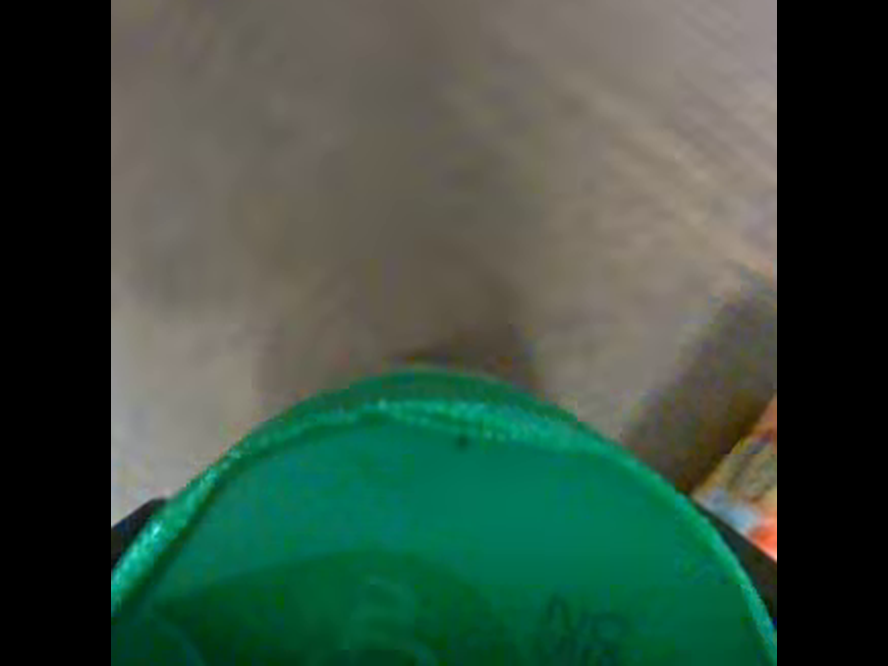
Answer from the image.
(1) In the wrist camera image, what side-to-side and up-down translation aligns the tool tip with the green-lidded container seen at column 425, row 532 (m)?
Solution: right by 0.002; up by 0.026
